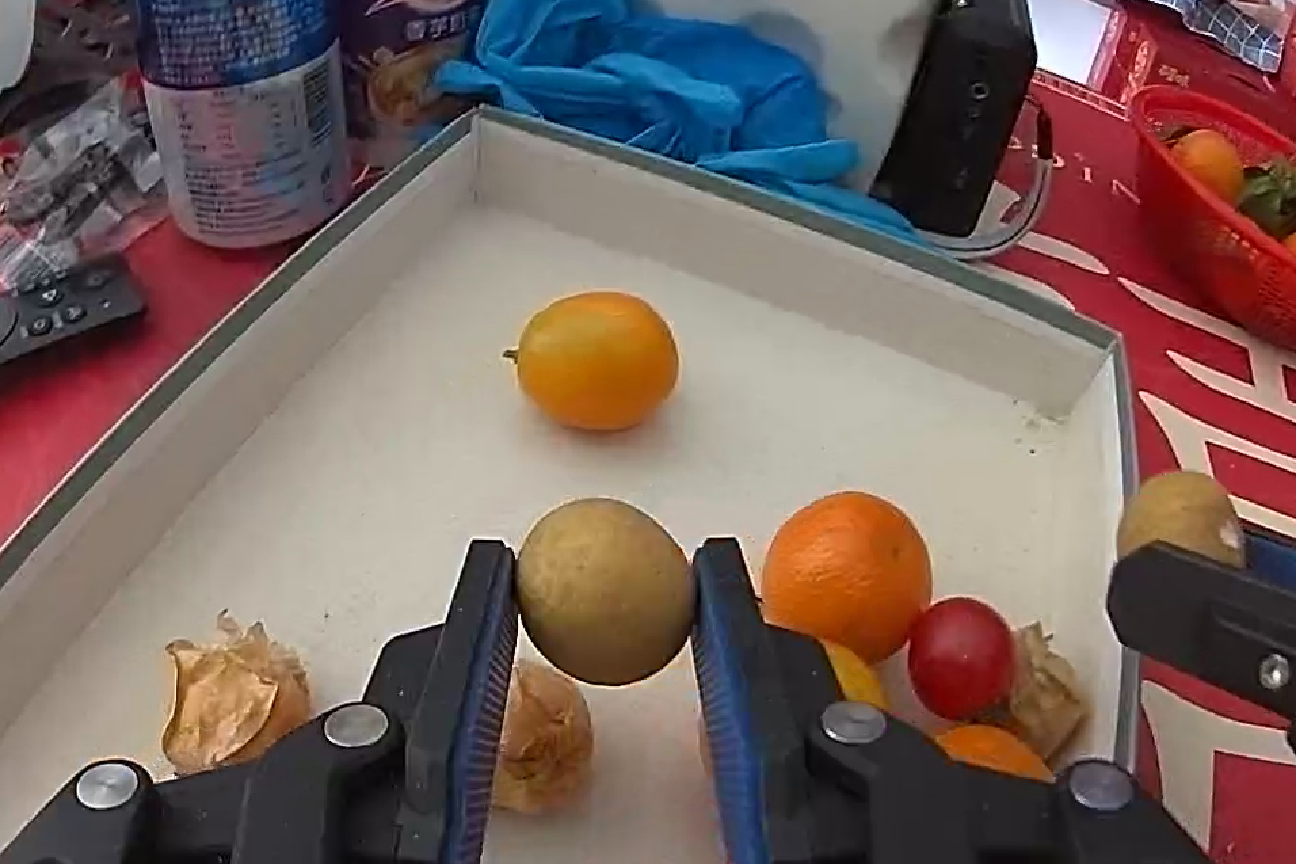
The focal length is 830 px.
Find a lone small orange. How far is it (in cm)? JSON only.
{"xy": [597, 358], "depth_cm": 18.6}
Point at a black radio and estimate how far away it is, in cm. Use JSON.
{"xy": [974, 98], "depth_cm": 24.7}
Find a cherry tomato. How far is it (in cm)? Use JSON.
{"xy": [960, 657], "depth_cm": 13.4}
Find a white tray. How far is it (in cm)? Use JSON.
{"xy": [1082, 369], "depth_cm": 21.1}
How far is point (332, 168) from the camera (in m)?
0.250
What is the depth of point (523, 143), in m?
0.247
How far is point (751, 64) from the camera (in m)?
0.261
